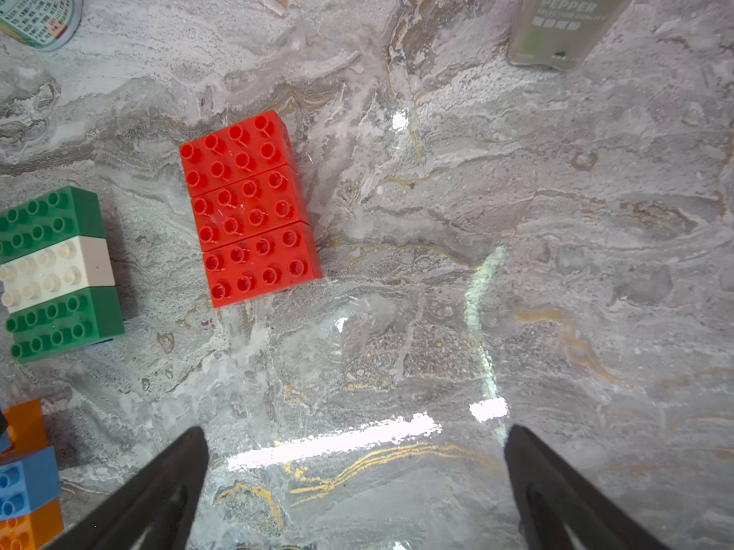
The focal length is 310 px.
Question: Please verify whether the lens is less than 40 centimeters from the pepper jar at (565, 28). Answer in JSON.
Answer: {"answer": true}

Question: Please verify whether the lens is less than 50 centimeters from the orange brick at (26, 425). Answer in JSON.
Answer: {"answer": true}

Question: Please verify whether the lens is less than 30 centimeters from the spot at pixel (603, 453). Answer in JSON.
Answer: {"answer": true}

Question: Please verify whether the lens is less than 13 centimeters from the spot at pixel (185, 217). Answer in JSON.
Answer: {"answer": false}

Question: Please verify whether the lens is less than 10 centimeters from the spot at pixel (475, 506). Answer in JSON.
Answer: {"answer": false}

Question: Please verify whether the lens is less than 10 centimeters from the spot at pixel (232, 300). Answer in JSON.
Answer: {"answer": false}

